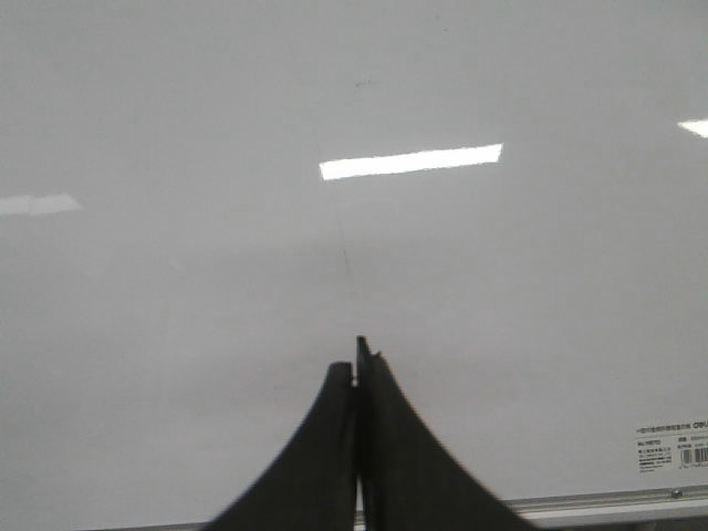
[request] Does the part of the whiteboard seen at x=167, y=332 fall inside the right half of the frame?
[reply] no
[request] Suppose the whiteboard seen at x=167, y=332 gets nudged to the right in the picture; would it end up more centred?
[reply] yes
